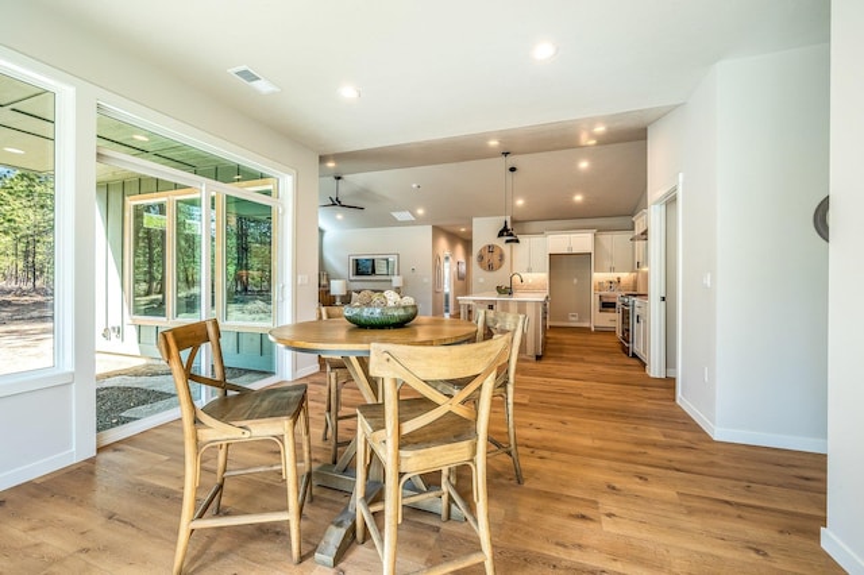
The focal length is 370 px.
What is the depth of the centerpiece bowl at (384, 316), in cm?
198.1
